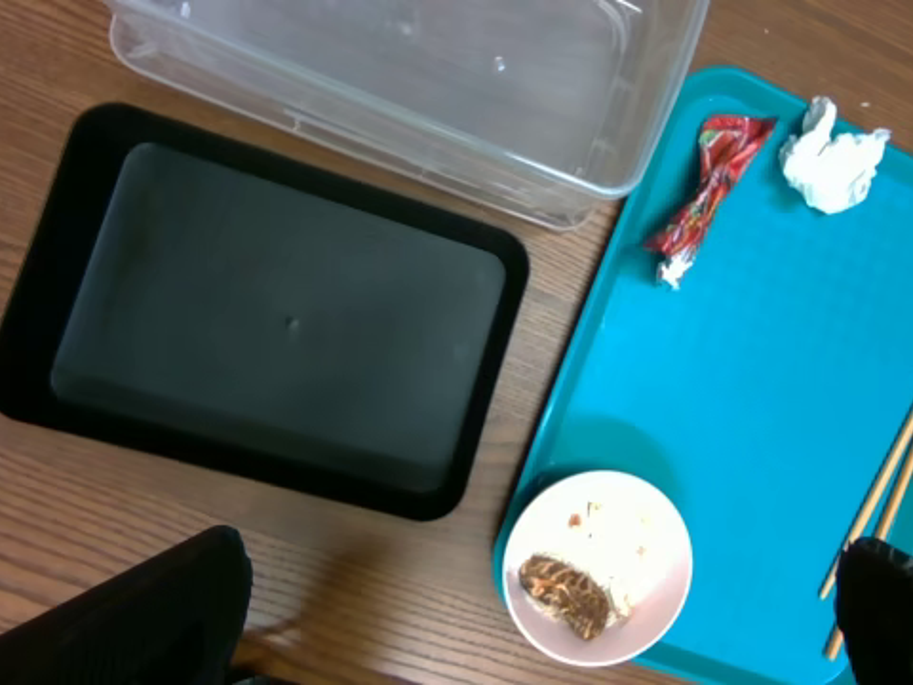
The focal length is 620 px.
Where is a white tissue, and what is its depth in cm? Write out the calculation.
Pixel: (830, 168)
Endpoints: (790, 137), (870, 179)
Apparent size = sqrt((870 - 790)**2 + (179 - 137)**2) = 90 px
Actual size ~ 6.6 cm
Distance = focal length * actual size / apparent size = 620 * 6.6 / 90 = 45.5 cm
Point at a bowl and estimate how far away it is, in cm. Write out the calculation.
Pixel: (596, 493)
Endpoints: (503, 568), (691, 568)
Apparent size = 691 - 503 = 188 px
Actual size ~ 12.1 cm
Distance = focal length * actual size / apparent size = 620 * 12.1 / 188 = 39.9 cm
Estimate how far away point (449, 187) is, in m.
0.41
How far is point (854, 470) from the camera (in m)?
0.46
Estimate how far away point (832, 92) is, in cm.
46.8
